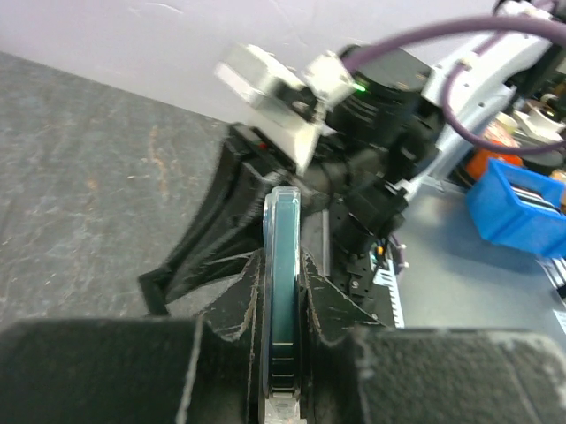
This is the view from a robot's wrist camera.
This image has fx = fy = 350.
What's the z-distance of the surface at (478, 122) from the camera? [inches] Don't use digits.
=> Seventeen inches.
depth from camera for the surface at (396, 314)
[inches] Don't use digits.
=> Twenty-one inches.
What depth does the camera see the surface at (212, 205) at? [inches] Don't use digits.
=> Nine inches.
The surface at (172, 66): more than 15 inches from the lens or not?
=> Yes.
Please determine how far apart the surface at (42, 14) and the surface at (212, 205) are. [inches] Don't use digits.
=> Twenty-seven inches.
What depth does the camera see the surface at (42, 14) at? [inches] Don't use digits.
=> Twenty-five inches.
